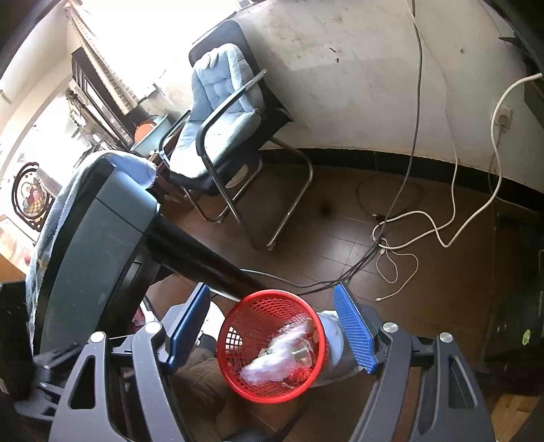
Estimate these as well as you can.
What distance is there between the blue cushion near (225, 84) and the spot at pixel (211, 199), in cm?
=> 85.8cm
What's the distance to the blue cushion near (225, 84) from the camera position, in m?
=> 0.703m
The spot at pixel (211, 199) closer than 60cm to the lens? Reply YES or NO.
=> NO
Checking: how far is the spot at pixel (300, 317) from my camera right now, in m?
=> 0.406m
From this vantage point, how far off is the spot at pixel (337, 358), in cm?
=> 40.0cm
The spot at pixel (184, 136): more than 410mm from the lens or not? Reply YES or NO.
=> YES
